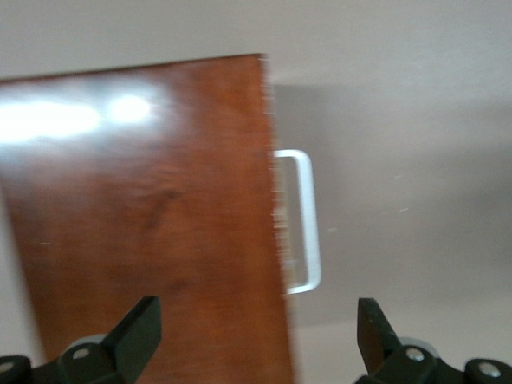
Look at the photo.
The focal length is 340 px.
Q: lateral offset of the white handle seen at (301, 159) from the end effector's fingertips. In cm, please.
4.3 centimetres to the right
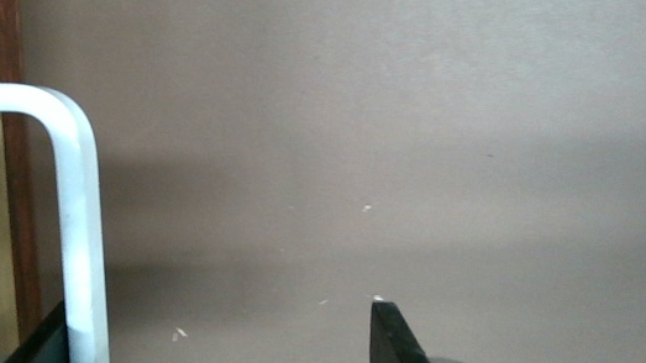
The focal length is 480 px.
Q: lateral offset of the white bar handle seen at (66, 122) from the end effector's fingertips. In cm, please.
4.0 centimetres to the left
